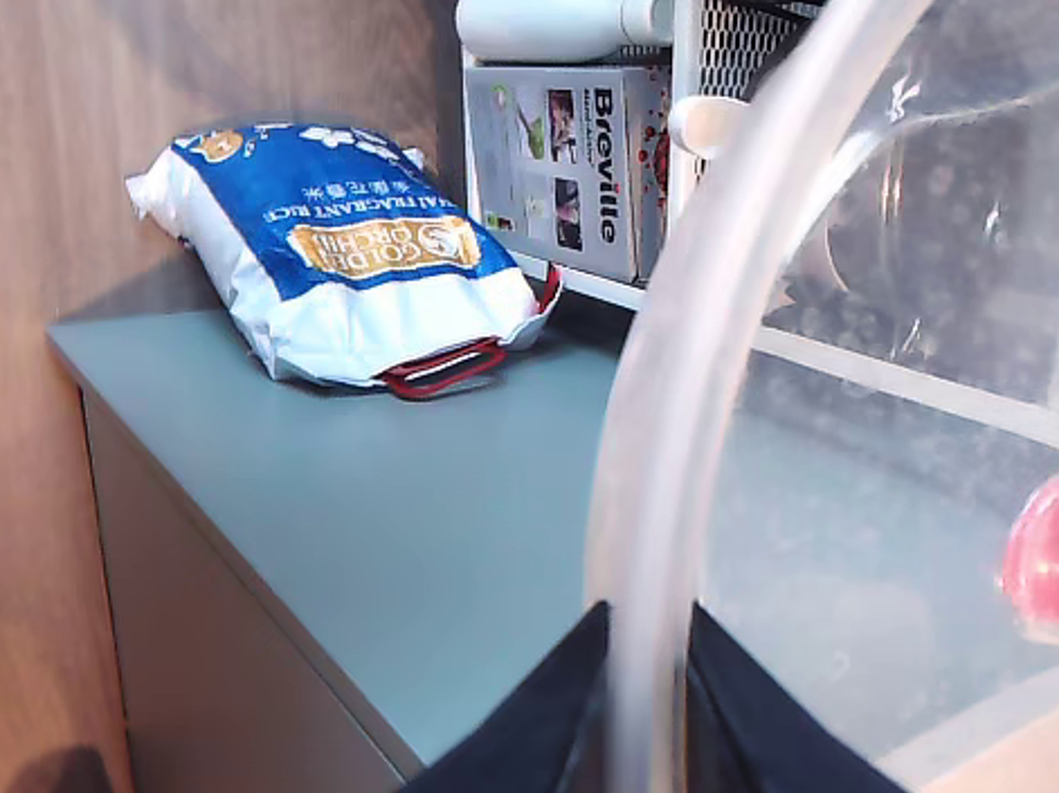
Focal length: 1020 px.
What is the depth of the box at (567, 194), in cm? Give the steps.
True size ≈ 16.9 cm
Edges: (567, 68), (567, 263)
Size in pixels = 263 − 68 = 195 px
Depth = focal length × true size / size in pixels = 1020 × 16.9 / 195 = 88.4 cm
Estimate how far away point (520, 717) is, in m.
0.10
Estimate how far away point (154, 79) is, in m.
1.00
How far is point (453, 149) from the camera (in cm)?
119.3
